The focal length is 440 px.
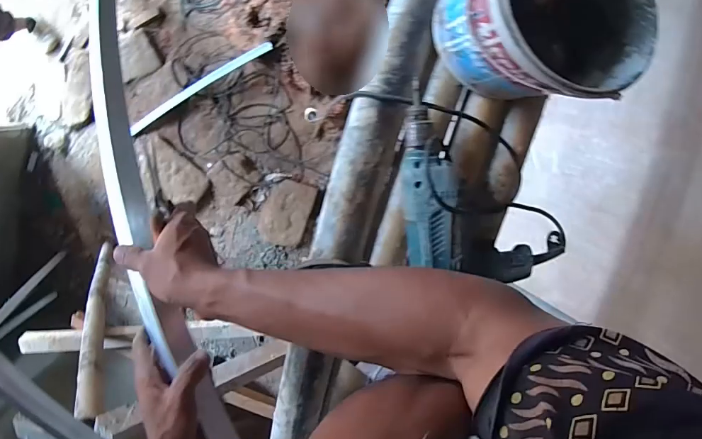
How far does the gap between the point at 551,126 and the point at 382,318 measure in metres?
1.237

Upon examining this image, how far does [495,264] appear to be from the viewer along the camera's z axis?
514 mm

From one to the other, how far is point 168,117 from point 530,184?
59.56 inches

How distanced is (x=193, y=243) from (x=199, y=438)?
0.197 m

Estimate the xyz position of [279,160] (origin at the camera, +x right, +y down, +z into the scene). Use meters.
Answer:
(-0.324, -0.265, 1.937)

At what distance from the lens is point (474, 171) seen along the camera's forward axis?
0.520m

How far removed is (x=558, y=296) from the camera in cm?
116.1

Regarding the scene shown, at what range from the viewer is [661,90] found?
961 mm

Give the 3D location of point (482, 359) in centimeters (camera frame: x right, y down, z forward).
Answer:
(8.0, 8.7, 25.2)

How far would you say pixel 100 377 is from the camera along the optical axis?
78.8cm

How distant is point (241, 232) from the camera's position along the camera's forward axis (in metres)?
2.003

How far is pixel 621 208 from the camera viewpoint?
1013 mm

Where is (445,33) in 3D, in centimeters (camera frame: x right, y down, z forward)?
(9.6, -21.4, 45.3)

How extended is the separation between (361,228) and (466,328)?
0.901 feet

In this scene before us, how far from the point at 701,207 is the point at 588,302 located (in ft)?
1.431

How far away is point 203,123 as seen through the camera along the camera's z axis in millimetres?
1830

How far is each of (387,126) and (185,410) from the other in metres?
0.377

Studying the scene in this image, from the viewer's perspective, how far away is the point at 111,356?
912mm
